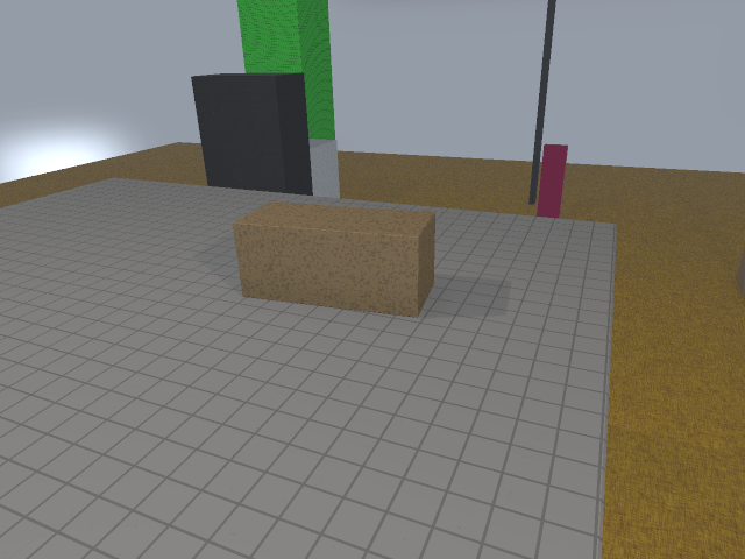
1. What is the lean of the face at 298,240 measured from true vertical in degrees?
0
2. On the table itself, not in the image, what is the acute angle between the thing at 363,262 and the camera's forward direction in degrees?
72
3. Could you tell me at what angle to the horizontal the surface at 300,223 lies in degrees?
2
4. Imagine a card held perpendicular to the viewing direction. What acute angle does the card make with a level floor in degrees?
66
